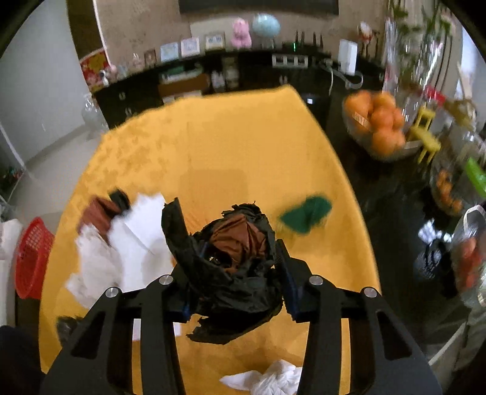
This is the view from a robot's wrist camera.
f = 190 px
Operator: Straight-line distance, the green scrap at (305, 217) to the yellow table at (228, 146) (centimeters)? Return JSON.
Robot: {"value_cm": 18.3}
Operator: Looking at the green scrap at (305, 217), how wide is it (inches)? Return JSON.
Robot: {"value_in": 1.1}
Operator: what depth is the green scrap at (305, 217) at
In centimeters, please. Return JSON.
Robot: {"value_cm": 17.6}
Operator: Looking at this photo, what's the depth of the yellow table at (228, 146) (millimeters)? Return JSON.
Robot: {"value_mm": 299}
